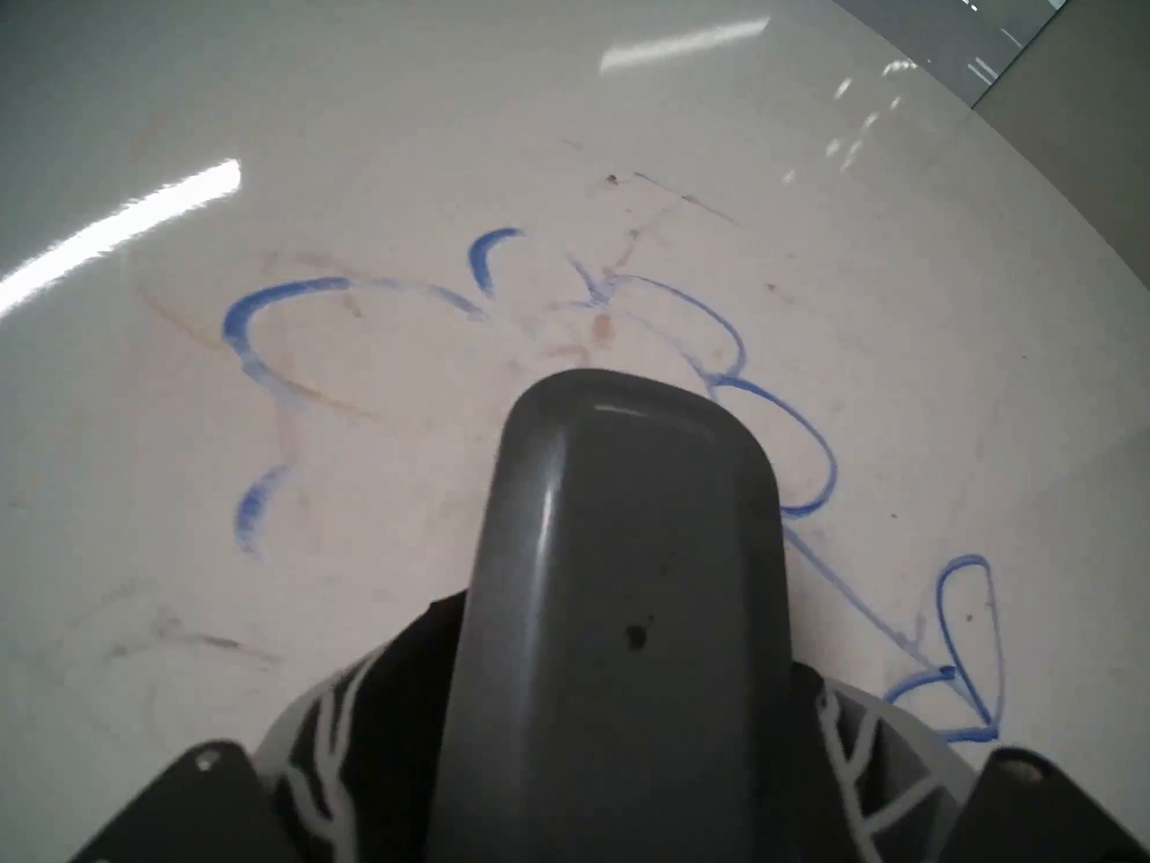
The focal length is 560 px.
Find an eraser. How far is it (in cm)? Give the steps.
Location: (618, 626)
Edges: (443, 732), (779, 732)
Apparent size = 779 - 443 = 336 px
True size: about 5.4 cm
Distance from the camera = focal length * true size / apparent size = 560 * 5.4 / 336 = 9.0 cm
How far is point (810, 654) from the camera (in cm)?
13.9
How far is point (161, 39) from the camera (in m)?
0.146
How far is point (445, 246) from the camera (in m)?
0.151
